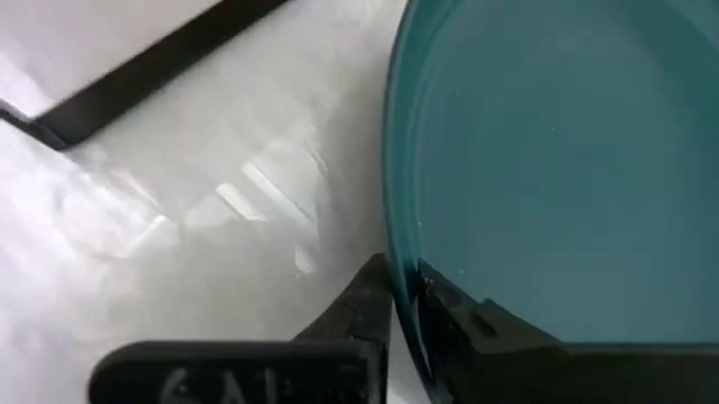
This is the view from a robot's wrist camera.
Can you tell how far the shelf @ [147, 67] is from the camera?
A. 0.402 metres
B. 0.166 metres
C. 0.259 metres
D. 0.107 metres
D.
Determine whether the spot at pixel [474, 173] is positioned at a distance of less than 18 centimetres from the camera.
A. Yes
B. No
A.
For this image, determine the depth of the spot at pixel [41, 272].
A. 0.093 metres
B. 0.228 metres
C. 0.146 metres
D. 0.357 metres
A.
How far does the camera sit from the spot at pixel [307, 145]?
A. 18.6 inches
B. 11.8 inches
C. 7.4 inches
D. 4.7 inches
D.
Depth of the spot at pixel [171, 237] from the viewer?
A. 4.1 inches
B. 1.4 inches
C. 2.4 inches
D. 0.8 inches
A.
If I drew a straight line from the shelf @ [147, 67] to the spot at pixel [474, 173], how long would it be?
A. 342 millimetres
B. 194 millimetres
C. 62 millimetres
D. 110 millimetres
D.
